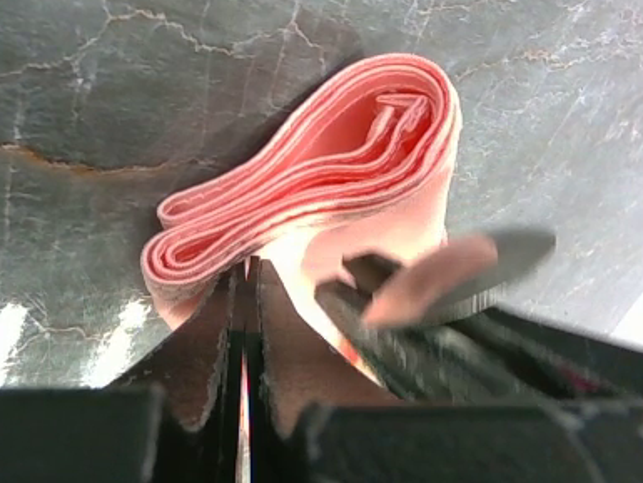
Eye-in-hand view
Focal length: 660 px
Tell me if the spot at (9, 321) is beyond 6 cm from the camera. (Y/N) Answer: Y
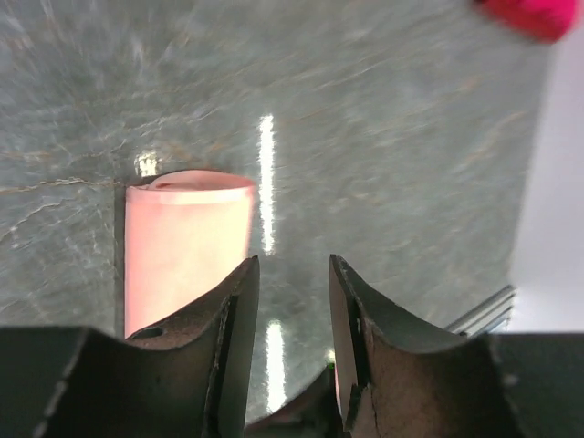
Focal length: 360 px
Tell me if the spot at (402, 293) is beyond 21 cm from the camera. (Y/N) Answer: Y
